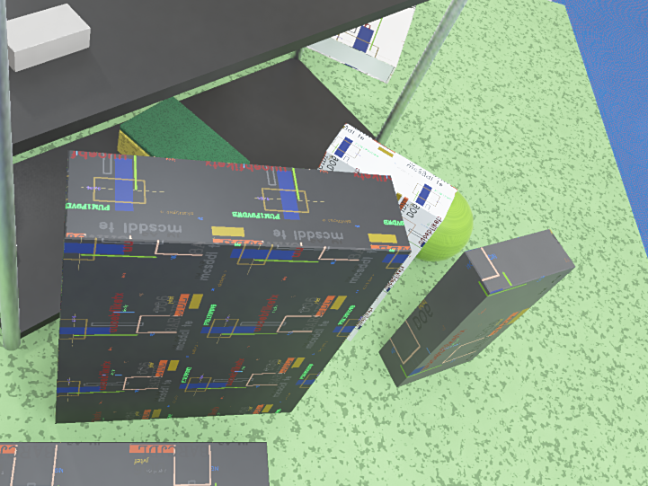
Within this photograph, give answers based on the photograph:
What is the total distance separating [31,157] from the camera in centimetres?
65.4

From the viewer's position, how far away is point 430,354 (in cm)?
59.7

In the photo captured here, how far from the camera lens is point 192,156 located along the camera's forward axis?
0.667 metres

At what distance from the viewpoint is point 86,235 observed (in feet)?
1.138

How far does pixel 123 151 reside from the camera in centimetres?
68.1

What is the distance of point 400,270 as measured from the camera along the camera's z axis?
0.567 meters

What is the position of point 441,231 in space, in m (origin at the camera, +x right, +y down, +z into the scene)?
(0.115, -0.011, 0.692)

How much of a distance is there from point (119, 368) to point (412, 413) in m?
0.282

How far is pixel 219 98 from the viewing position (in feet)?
2.536

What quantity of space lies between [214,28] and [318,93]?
34.7 cm

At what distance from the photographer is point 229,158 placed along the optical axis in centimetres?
68.1

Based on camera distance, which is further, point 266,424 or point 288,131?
point 288,131

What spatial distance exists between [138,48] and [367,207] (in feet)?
0.599

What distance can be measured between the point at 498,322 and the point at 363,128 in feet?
1.021

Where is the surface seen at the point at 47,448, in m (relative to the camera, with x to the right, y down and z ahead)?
(-0.192, 0.143, 0.493)

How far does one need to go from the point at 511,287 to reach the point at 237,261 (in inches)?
9.22

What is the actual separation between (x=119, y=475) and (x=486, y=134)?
24.16 inches

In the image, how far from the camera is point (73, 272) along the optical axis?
36.9cm

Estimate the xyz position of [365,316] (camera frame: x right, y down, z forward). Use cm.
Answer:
(3.7, 6.5, 62.8)
